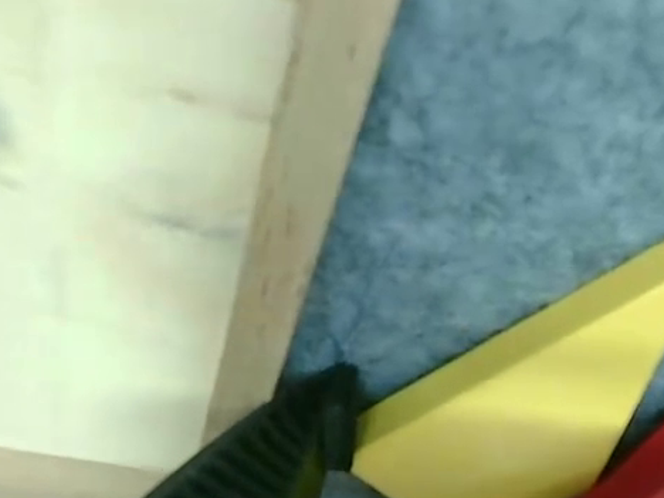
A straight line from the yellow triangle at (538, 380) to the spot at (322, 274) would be 4cm long.
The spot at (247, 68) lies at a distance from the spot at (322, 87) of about 1cm.
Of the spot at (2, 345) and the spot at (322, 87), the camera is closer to the spot at (322, 87).
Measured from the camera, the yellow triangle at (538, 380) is 10cm away.
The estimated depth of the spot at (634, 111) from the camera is 8cm.
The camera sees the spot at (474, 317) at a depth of 10cm.
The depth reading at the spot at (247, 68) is 8cm.
